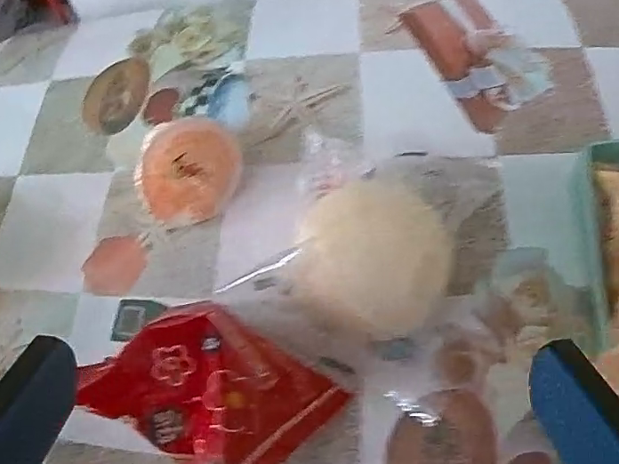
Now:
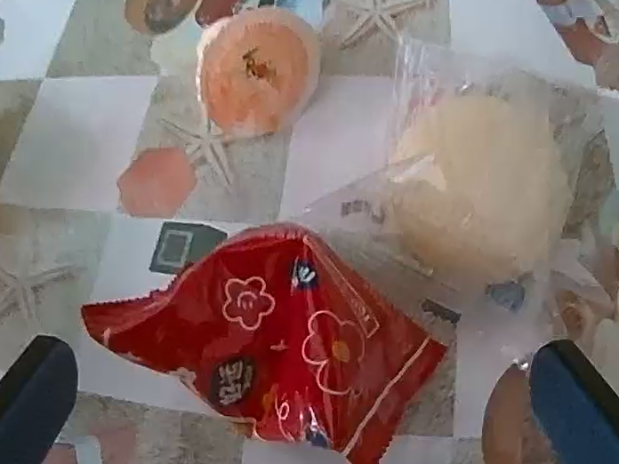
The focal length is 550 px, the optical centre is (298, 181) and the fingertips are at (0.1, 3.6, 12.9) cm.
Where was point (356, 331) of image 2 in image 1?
[251, 384]
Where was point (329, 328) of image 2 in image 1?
[228, 383]
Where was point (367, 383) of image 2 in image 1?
[263, 424]
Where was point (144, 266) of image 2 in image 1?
[106, 336]
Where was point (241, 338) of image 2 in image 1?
[169, 392]
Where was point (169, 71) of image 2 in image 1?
[122, 167]
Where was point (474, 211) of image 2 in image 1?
[355, 285]
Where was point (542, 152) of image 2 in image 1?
[417, 229]
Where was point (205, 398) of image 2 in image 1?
[149, 439]
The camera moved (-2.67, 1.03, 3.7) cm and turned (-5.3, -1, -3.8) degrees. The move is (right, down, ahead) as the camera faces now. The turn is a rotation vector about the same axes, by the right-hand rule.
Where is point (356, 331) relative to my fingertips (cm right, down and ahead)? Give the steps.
In image 1: (251, 384)
Lens distortion: small
With the camera's turn undone = (251, 384) rotated by (5.3, 1, 3.8) degrees = (251, 325)
Parallax in x = 251 - 356 = -105 px
Pixels from centre = 251 - 298 = -47 px
Depth = (focal length * move right - pixels from centre * move ahead) / parallax = (550 * (-2.67) - (-47) * 3.7) / (-105) = (-1468.5 - (-173.9)) / (-105) = -1294.6 / (-105) = 12.3 cm
Right of the camera = (x - centre x) * depth / focal length = (356 - 298) * 12.3 / 550 = 1.3 cm
Down from the camera = (y - centre y) * depth / focal length = (331 - 181) * 12.3 / 550 = 3.4 cm
Offset = (right, down, depth) - fingertips = (1.3, 3.4, 12.3) - (0.1, 3.6, 12.9) = (1.2, -0.2, -0.6) cm
Between the fingers? yes
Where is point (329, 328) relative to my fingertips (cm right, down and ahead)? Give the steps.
In image 1: (228, 383)
Lens distortion: small
With the camera's turn undone = (228, 383) rotated by (5.3, 1, 3.8) degrees = (228, 322)
Parallax in x = 228 - 329 = -101 px
Pixels from centre = 228 - 298 = -70 px
Depth = (focal length * move right - pixels from centre * move ahead) / parallax = (550 * (-2.67) - (-70) * 3.7) / (-101) = (-1468.5 - (-259)) / (-101) = -1209.5 / (-101) = 12.0 cm
Right of the camera = (x - centre x) * depth / focal length = (329 - 298) * 12.0 / 550 = 0.7 cm
Down from the camera = (y - centre y) * depth / focal length = (328 - 181) * 12.0 / 550 = 3.2 cm
Offset = (right, down, depth) - fingertips = (0.7, 3.2, 12.0) - (0.1, 3.6, 12.9) = (0.6, -0.4, -0.9) cm
Between the fingers? yes
